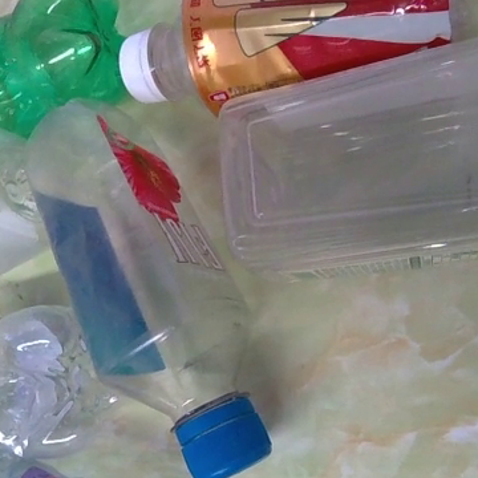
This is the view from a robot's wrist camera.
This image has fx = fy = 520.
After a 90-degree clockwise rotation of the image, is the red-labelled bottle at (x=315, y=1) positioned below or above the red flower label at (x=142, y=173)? below
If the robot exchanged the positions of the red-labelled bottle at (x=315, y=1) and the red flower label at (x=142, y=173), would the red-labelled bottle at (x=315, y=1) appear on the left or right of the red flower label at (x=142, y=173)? left
